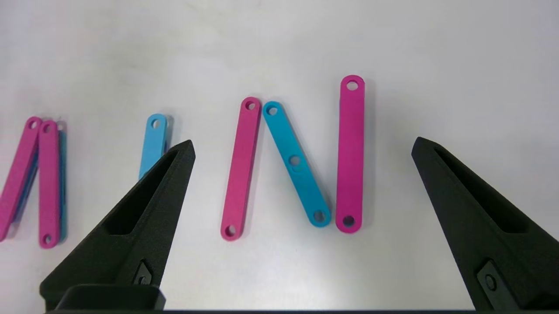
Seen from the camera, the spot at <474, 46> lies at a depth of 0.239 metres.
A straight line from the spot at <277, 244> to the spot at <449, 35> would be 0.232 metres long.
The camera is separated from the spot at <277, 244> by 0.232 metres.
